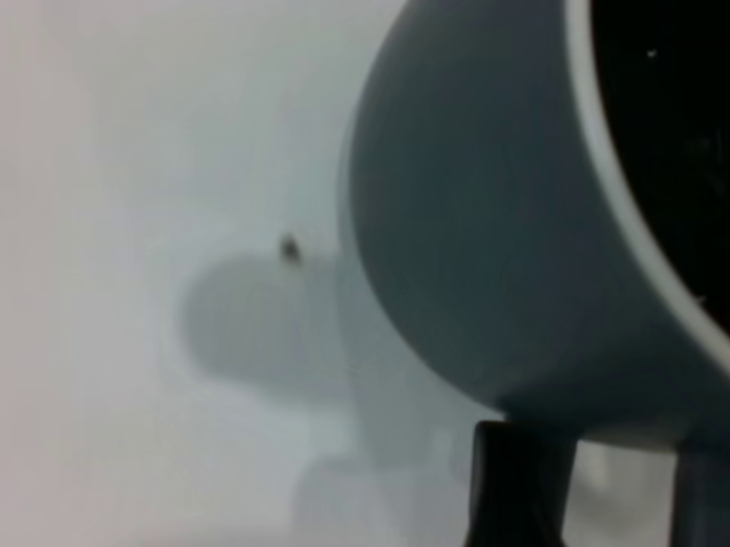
In this picture, how far from the camera is the spot at pixel (317,302), in inches? Reply in plain English.
=> Somewhere near 6.5 in.
Let me know the depth of the spot at pixel (312,215). (in inches) Reply in plain English.
=> I'd estimate 6.6 in.
Distance between the spot at pixel (247,414) and the spot at pixel (291,390) please
(in inches) Reply in plain English.
=> Just about 0.4 in.
What's the straight distance from the spot at pixel (190,436) over to the spot at pixel (261,506), in inches? Reply in plain English.
=> Somewhere around 0.9 in.
How far apart, point to point, are the spot at pixel (312,215) and the spot at pixel (317,302), in inches? Reply in plain English.
=> approx 0.8 in
How far from the camera would you say the spot at pixel (291,390) is, in inches? Reply in plain English.
=> Around 6.4 in.
At what distance from the camera does the spot at pixel (247,414) appear, in inches? Reply in plain English.
=> 6.3 in.
